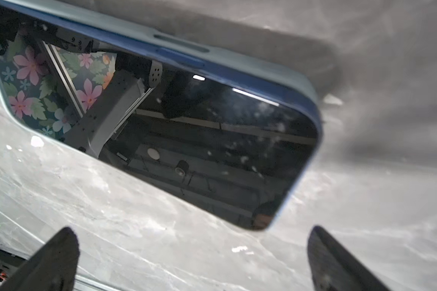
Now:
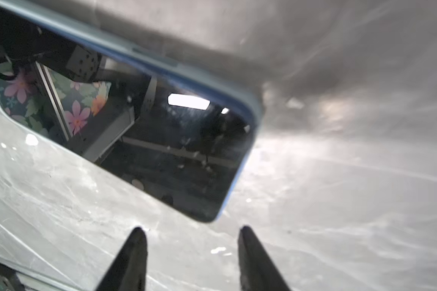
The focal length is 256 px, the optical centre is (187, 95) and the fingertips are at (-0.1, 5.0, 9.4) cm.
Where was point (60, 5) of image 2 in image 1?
out of view
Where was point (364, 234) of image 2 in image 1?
[405, 236]
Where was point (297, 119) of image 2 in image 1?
[336, 116]
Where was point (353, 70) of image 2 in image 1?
[411, 58]
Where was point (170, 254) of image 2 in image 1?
[188, 252]
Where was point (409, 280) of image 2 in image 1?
out of view
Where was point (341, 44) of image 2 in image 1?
[396, 29]
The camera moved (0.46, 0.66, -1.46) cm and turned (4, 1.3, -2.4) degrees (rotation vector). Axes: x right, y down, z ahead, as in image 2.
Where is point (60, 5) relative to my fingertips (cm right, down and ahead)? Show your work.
In image 1: out of view, so can't triangulate
Depth ~ 12.0 cm
Right of the camera ~ -6.0 cm
Down from the camera ~ -4.0 cm
From the fingertips = (right, down, depth) - fingertips = (-6.0, -4.0, 12.0) - (-0.1, 5.0, 9.4) = (-5.9, -9.0, 2.6) cm
Would closing now pinch that exact spot? no
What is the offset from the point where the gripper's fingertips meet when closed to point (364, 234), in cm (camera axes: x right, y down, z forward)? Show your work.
In image 1: (405, 236)
Lens distortion: small
With the camera's turn undone = (405, 236) rotated by (-4, -1.3, 2.4) degrees = (398, 267)
Disparity in x = 398 - 364 = 34 px
Pixels from centre = 398 - 187 = 211 px
Depth = (focal length * move right - pixels from centre * move ahead) / disparity = (256 * 0.46 - 211 * (-1.46)) / 34 = (117.76 - (-308.06)) / 34 = 425.82 / 34 = 12.5 cm
Right of the camera ~ 8.6 cm
Down from the camera ~ 6.4 cm
From the fingertips = (right, down, depth) - fingertips = (8.6, 6.4, 12.5) - (-0.1, 5.0, 9.4) = (8.7, 1.4, 3.1) cm
Would closing now pinch that exact spot? no
